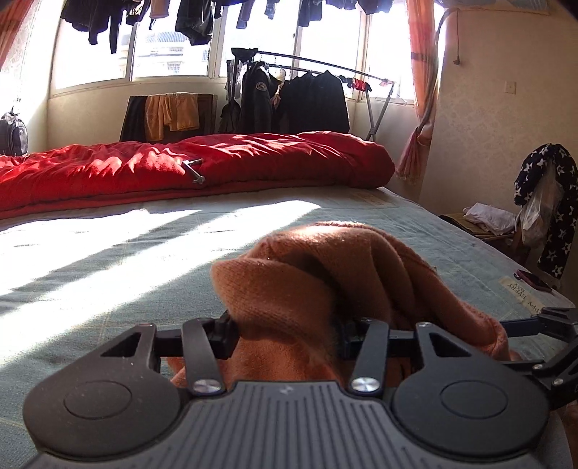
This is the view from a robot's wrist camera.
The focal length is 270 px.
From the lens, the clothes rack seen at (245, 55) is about 1.47 metres away.
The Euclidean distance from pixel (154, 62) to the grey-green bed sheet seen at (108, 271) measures 2.31 metres.
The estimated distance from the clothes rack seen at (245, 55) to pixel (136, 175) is 1.35 metres.
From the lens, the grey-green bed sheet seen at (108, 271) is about 0.36 metres away.
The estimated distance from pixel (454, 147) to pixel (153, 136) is 2.07 metres.
